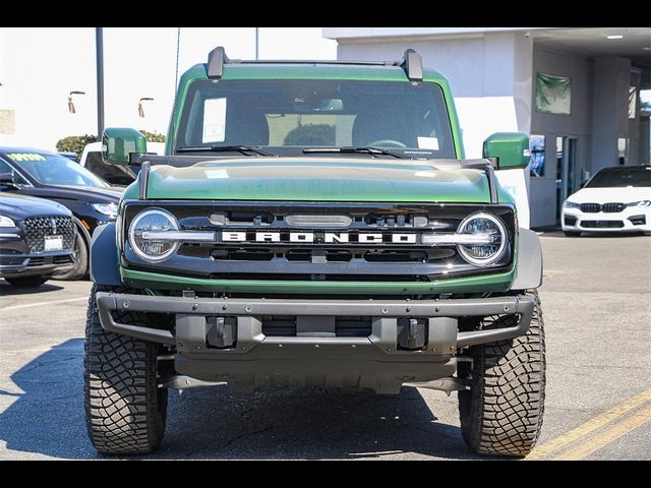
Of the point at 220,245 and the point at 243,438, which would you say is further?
the point at 243,438

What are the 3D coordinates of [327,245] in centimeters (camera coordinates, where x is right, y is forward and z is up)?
(1, 457, -1)

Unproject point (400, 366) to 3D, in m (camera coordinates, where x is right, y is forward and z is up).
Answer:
(0.33, 4.63, -0.53)

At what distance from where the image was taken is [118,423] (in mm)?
4977

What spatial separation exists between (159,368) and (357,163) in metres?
1.45

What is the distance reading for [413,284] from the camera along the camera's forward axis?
15.0ft

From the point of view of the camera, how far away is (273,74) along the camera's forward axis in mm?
6367

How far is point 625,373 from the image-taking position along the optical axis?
7.49m

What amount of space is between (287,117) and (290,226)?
1729 mm

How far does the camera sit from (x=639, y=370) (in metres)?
7.61

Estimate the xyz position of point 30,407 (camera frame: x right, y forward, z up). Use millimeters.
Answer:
(-1772, 6371, -979)

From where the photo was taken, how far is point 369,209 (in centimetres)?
460

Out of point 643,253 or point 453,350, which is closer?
point 453,350

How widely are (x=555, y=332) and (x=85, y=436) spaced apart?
16.4ft

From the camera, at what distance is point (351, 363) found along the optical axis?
15.1 ft

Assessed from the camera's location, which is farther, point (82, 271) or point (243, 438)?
point (82, 271)

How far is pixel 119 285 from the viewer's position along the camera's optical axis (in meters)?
4.77

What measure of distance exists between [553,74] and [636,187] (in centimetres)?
586

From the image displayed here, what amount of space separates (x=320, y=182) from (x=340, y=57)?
22.0 meters

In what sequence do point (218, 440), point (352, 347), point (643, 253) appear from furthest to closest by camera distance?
point (643, 253) → point (218, 440) → point (352, 347)

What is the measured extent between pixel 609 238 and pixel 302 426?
54.9 ft

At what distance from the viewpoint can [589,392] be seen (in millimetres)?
6848

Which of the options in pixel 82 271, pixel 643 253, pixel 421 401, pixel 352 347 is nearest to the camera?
pixel 352 347
